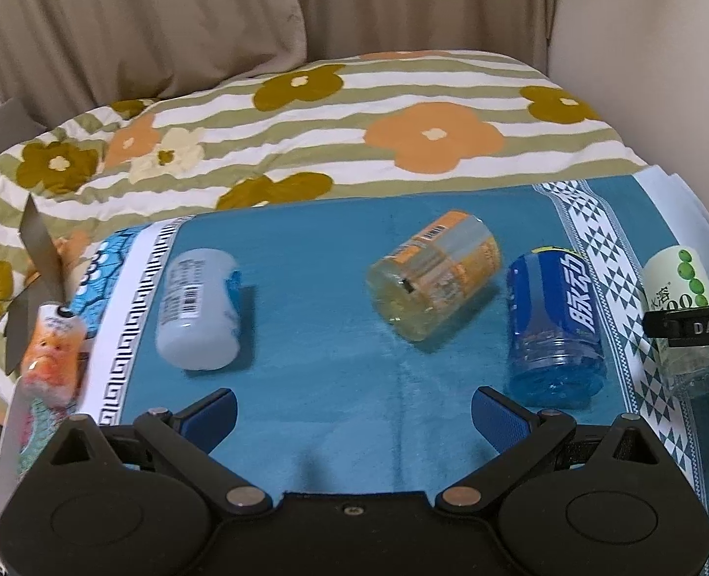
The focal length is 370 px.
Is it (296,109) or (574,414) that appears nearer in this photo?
(574,414)

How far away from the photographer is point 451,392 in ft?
0.744

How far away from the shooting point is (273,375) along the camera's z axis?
250 millimetres

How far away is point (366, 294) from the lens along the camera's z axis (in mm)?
280

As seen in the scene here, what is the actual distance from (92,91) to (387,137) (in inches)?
49.95

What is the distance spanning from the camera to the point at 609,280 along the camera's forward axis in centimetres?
25.7

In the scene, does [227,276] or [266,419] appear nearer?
[266,419]

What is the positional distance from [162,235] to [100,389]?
0.180 m

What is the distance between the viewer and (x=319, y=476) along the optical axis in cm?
20.6

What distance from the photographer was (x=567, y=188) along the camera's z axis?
344 millimetres

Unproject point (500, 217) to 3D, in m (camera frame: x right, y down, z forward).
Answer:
(0.132, -0.065, 0.311)

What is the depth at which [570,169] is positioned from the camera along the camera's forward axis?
1.881 feet

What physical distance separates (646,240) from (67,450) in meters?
0.430

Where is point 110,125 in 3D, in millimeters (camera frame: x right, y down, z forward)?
(-913, -626, 1054)

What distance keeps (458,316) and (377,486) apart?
131 mm

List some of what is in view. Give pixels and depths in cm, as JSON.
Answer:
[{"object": "blue cup", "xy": [553, 326], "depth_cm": 18.0}, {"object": "white cup", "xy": [200, 307], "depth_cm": 22.4}, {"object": "teal cloth", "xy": [313, 351], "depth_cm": 25.7}, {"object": "small orange-print cup", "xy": [50, 351], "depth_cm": 23.1}, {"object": "flowered striped duvet", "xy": [362, 115], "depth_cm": 78.3}, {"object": "orange cup", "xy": [435, 277], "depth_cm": 21.4}]

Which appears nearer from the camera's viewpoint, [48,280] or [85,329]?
[85,329]

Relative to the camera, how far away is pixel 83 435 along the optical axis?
0.238 ft
